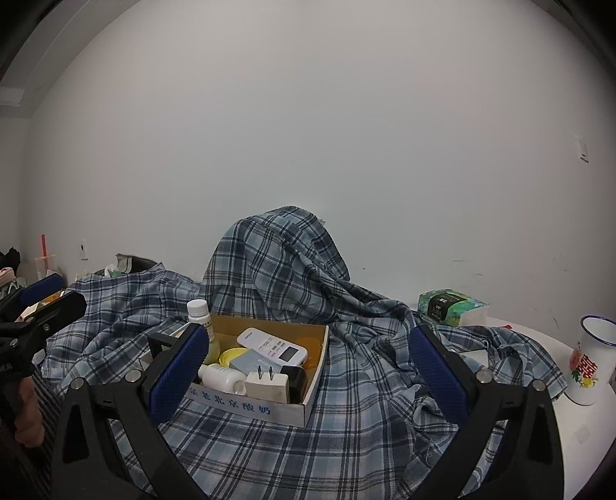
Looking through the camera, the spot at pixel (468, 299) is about 403 mm away.
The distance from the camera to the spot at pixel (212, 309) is 427 mm.
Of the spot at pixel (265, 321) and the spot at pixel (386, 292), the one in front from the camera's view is the spot at pixel (265, 321).
